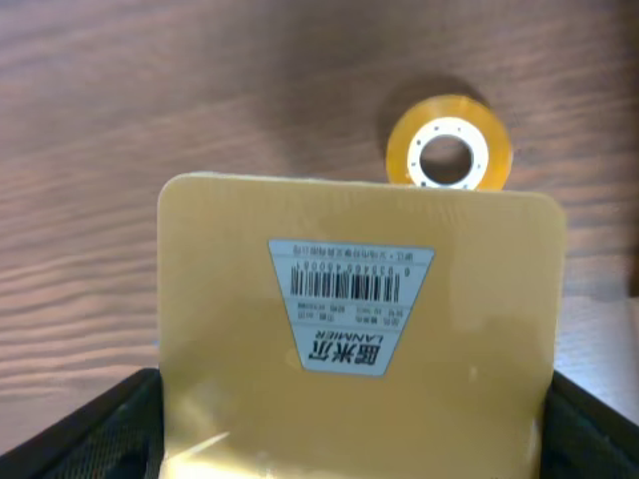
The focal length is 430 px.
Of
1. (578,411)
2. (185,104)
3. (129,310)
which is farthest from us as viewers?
(129,310)

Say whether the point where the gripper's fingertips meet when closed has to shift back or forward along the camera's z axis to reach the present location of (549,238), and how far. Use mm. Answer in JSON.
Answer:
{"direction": "back", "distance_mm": 18}

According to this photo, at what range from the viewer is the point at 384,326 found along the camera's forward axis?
82 millimetres

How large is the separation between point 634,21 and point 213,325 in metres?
0.22

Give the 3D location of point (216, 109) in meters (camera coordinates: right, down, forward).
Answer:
(-0.054, -0.068, 0.230)

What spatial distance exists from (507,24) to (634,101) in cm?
6.7

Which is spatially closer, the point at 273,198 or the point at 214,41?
the point at 273,198

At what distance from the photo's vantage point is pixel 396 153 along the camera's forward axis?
0.640ft

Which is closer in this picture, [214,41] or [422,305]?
[422,305]

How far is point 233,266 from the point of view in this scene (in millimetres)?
85

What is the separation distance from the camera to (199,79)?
230 mm

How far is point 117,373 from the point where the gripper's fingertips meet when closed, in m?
0.21

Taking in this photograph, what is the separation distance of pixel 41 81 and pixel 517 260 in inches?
10.79

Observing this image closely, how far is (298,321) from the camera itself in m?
0.08

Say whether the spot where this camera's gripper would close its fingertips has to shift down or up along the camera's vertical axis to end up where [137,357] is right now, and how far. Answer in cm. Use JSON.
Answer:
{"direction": "down", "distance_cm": 3.5}

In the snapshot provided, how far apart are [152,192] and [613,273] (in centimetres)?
24.0

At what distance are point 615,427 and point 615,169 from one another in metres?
0.17

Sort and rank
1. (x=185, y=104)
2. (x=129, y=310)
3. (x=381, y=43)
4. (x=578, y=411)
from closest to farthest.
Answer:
(x=578, y=411) → (x=381, y=43) → (x=185, y=104) → (x=129, y=310)

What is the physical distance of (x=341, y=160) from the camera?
0.718ft

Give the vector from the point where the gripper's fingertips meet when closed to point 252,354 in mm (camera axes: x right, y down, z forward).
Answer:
(-17, -11, -9)

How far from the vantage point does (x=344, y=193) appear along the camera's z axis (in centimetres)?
8.1

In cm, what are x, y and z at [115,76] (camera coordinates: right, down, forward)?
(-11.1, -8.9, 24.0)

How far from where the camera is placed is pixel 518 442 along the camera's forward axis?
0.264 feet

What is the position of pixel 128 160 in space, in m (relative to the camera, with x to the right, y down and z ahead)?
(-0.105, -0.044, 0.244)

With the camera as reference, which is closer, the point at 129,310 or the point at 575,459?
the point at 575,459

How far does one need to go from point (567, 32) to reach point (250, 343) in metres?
0.20

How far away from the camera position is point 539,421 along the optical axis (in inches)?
3.21
